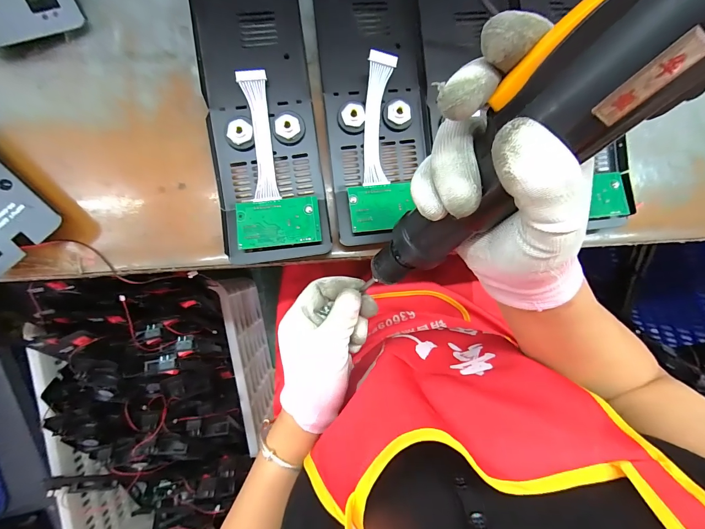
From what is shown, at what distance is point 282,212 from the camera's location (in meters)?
0.295

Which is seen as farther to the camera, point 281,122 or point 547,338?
point 281,122

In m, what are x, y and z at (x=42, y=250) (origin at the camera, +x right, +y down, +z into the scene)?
(-0.290, -0.013, 0.299)

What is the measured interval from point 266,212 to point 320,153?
7.8 cm

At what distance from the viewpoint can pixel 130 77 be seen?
310 mm

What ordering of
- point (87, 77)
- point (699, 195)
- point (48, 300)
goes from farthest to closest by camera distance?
point (48, 300) > point (699, 195) > point (87, 77)

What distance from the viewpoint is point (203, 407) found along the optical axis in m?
0.696

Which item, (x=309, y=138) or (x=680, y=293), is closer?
(x=309, y=138)

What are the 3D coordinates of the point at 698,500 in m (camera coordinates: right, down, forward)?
(0.165, 0.112, 0.153)

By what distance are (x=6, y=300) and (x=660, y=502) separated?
130.7cm

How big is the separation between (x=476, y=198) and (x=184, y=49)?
32.7 centimetres

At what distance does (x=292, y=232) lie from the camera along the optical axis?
291 mm

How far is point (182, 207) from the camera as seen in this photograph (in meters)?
0.314

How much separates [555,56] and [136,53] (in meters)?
0.367

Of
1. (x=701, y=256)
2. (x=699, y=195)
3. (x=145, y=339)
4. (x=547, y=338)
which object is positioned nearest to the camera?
(x=547, y=338)

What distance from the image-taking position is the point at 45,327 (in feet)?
2.152

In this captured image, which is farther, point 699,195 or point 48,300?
point 48,300

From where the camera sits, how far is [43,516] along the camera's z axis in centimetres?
81.7

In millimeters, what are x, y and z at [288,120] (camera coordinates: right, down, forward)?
(-59, -132, 295)

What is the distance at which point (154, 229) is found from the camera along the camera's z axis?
31.2 cm

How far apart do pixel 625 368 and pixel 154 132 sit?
0.455m

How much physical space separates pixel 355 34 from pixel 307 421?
362 millimetres

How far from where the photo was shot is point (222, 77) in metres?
0.300
